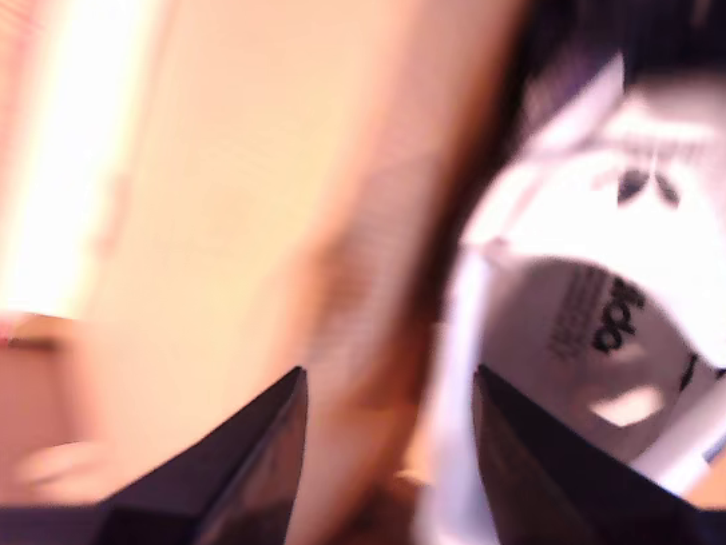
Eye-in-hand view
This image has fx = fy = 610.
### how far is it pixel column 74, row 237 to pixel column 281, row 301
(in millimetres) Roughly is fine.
189 mm.

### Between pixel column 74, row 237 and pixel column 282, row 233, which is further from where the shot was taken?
Pixel column 74, row 237.

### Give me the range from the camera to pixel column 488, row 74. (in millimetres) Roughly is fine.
170 mm.

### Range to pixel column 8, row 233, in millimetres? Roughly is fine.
357 mm.

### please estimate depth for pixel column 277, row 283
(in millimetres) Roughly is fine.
164 mm.

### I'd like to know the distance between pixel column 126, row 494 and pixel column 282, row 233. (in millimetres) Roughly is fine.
93 mm.

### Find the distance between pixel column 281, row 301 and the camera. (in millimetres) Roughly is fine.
161 mm.

